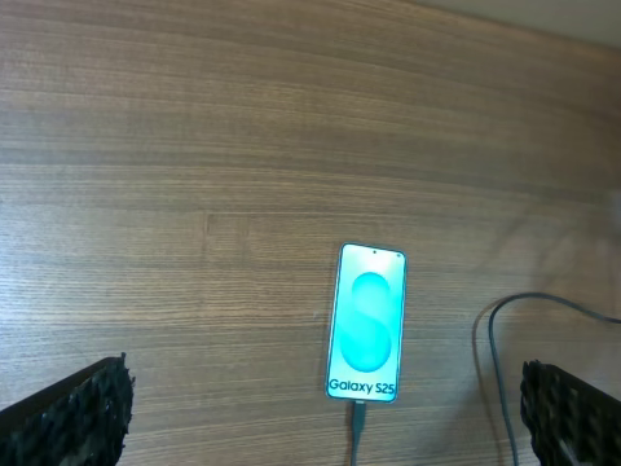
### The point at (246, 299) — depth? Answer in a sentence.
Seen from the camera, the point at (246, 299) lies at a depth of 38.7 centimetres.

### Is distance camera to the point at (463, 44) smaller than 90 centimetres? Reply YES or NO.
YES

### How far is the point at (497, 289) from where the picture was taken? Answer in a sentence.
The camera is separated from the point at (497, 289) by 45.1 centimetres.

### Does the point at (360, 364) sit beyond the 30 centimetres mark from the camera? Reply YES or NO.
YES

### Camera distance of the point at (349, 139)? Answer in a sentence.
Along the camera's viewing axis, the point at (349, 139) is 44.9 centimetres out.

